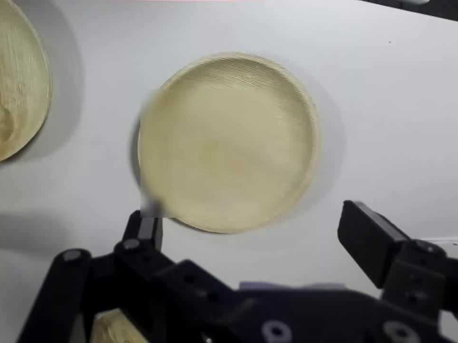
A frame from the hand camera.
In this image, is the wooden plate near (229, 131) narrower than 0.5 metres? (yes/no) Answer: yes
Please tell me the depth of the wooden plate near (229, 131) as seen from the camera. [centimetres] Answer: 45.6
